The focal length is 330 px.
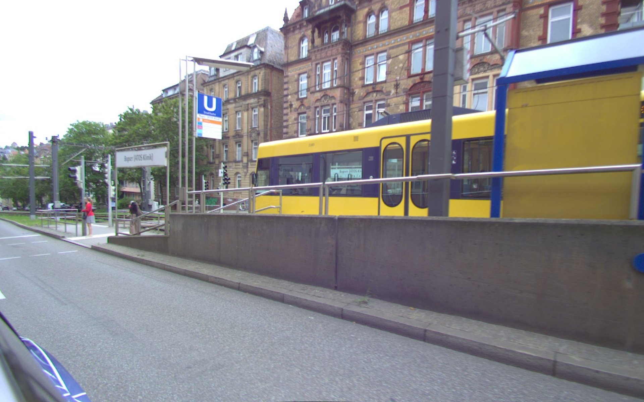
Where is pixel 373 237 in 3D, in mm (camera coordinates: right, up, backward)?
(757, -487, -4469)

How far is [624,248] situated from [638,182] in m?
0.67

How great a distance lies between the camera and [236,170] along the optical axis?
39.4 meters

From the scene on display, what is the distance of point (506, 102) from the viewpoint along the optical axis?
368cm

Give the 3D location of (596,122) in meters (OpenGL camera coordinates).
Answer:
(2.69, 0.73, -3.22)

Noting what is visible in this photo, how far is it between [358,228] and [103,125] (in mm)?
61874

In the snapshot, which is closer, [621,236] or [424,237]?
[621,236]

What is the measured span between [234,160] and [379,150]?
3382cm

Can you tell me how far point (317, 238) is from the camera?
203 inches

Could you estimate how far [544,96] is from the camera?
3513mm

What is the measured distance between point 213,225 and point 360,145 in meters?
3.96

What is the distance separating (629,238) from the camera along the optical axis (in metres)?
2.82

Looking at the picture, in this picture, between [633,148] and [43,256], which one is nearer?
[633,148]

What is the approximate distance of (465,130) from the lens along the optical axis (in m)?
6.73

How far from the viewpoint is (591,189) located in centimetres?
329

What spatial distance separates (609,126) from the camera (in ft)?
10.4

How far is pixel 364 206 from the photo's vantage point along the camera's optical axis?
8.41 metres

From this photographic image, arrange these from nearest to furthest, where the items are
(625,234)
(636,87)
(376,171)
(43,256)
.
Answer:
1. (625,234)
2. (636,87)
3. (376,171)
4. (43,256)

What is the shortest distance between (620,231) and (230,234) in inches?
226

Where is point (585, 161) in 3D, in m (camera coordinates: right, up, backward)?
(2.64, 0.36, -3.30)

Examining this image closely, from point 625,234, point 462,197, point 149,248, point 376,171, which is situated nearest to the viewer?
point 625,234

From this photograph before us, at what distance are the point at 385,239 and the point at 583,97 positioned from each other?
250 cm
